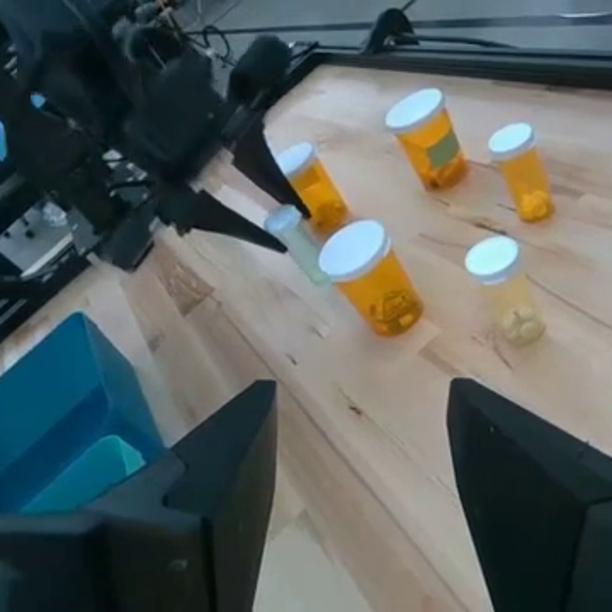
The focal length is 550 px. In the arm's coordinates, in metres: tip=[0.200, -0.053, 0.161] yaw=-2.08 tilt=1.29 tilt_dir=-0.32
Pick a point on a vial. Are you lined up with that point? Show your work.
Vial: pixel (493, 266)
Spot straight below the gripper: below the picture
Gap right in the picture ≈ 0.027 m
Gap up in the picture ≈ 0.154 m
Picture right, in the arm's axes = (cos(yaw), sin(yaw)) = (cos(-2.08), sin(-2.08)) = (-0.487, -0.873)
Picture up, in the arm's axes = (-sin(yaw), cos(yaw)) = (0.873, -0.487)
Move = gap right · picture right + gap up · picture up = 0.027 · (-0.487, -0.873) + 0.154 · (0.873, -0.487) = (0.121, -0.099) m
Goal = tip + move = (0.200, -0.053) + (0.121, -0.099) = (0.321, -0.152) m
Length of the move = √(0.121² + (-0.099)²) = 0.156 m
Lined up (within 0.02 m)? 0.156 ≥ 0.02, so no
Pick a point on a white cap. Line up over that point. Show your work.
White cap: pixel (357, 247)
Spot straight below the gripper: below the picture
Gap right in the picture ≈ -0.040 m
Gap up in the picture ≈ 0.210 m
Picture right, in the arm's axes = (cos(yaw), sin(yaw)) = (cos(-2.08), sin(-2.08)) = (-0.487, -0.873)
Picture up, in the arm's axes = (-sin(yaw), cos(yaw)) = (0.873, -0.487)
Move = gap right · picture right + gap up · picture up = -0.040 · (-0.487, -0.873) + 0.210 · (0.873, -0.487) = (0.203, -0.067) m
Goal = tip + move = (0.200, -0.053) + (0.203, -0.067) = (0.403, -0.120) m
Length of the move = √(0.203² + (-0.067)²) = 0.214 m
Already lined up (within 0.02 m)? 0.214 ≥ 0.02, so no
